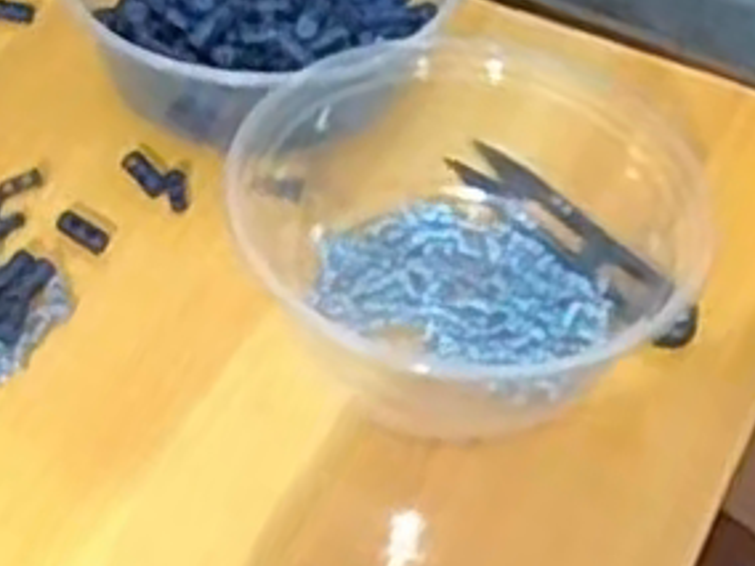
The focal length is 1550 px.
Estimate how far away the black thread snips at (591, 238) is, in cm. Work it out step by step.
Edges: (473, 146), (695, 333)
Actual size: about 9.4 cm
Size in pixels = sqrt((695 - 473)^2 + (333 - 146)^2) = 290 px
Depth = focal length * actual size / size in pixels = 1550 * 9.4 / 290 = 50.2 cm
